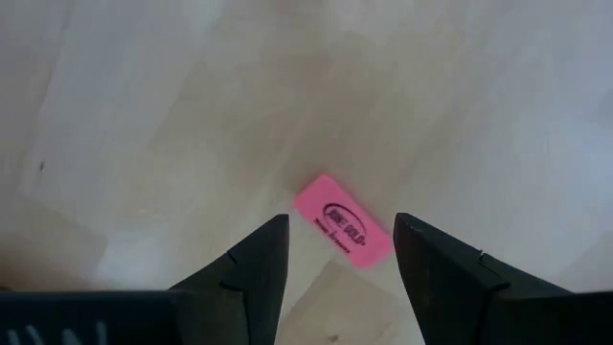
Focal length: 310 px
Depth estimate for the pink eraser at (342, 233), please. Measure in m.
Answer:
About 0.13 metres from the camera.
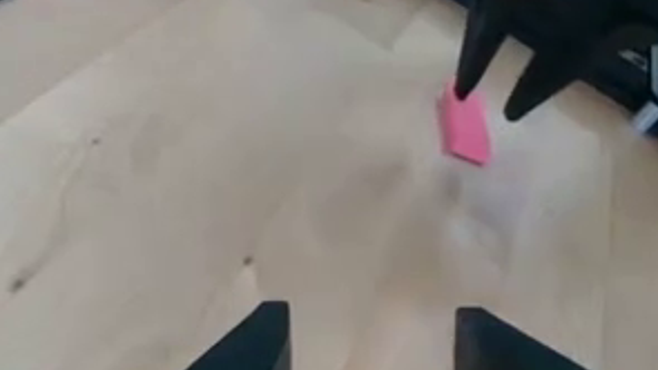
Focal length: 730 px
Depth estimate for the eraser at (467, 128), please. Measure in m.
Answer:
About 0.37 metres from the camera.
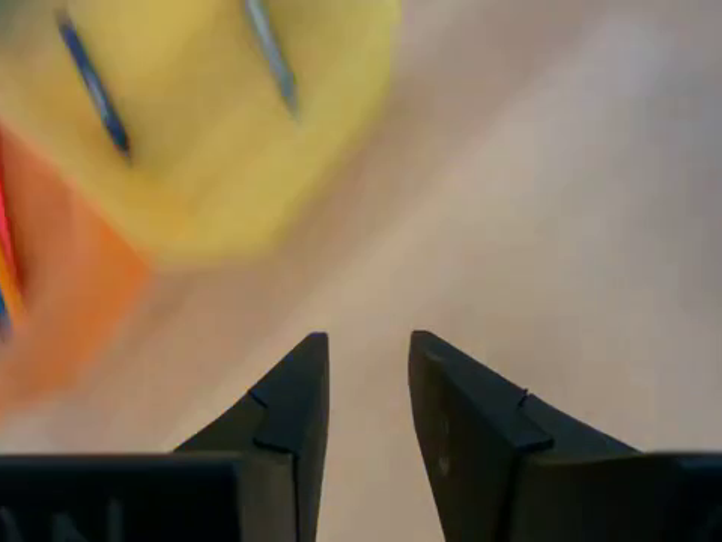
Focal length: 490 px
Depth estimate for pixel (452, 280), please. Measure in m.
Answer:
About 0.21 metres from the camera.
